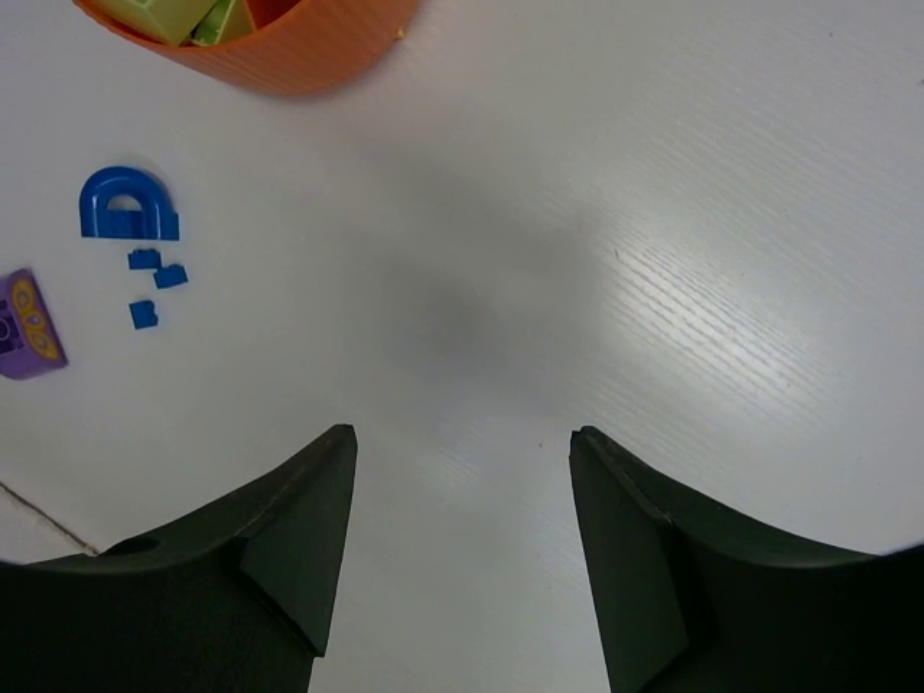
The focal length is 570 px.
How far must I push the gripper forward so the fingertips line up with the bowl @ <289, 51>? In centimetres, please.
Answer: 15 centimetres or so.
Let me know if the blue arch or the purple brick is nearer to the fingertips.
Answer: It's the blue arch that's closer.
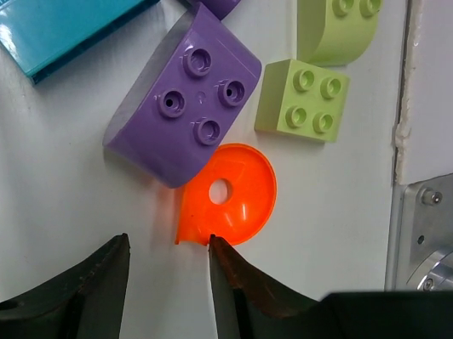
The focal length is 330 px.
How far must I push the gripper forward so the fingertips line up with the flat orange round lego @ <229, 196>? In centimetres, please.
Answer: 3 centimetres or so.
Let me know if the teal lego @ <60, 25> or the purple rounded lego @ <185, 106> is nearer to the fingertips.
Answer: It's the purple rounded lego that's closer.
